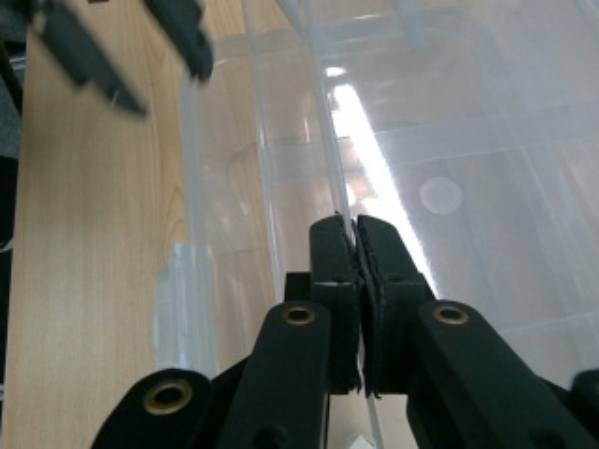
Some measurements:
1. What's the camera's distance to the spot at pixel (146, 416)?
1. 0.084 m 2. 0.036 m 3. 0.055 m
3
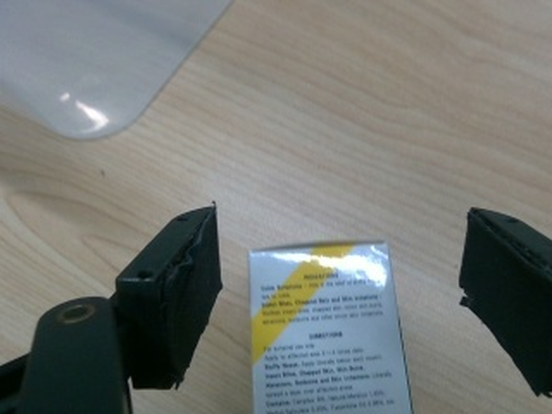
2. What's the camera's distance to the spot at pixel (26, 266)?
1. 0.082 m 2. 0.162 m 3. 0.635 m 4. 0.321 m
2
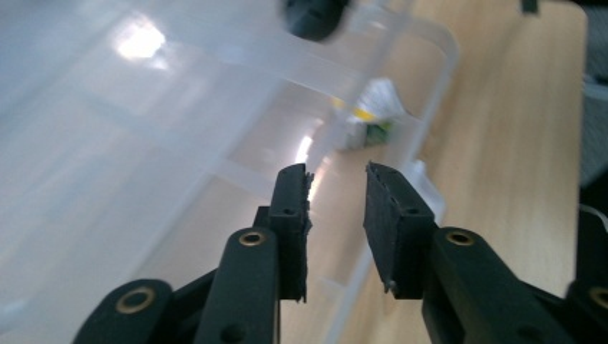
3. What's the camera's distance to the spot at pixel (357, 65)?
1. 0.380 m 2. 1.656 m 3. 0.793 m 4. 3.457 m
1
